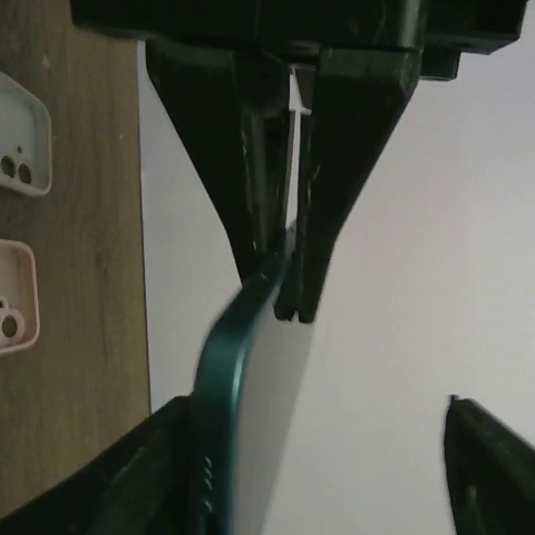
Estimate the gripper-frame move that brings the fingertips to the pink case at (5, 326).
228 millimeters left, 94 millimeters down and 182 millimeters forward
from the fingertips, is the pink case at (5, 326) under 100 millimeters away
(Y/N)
N
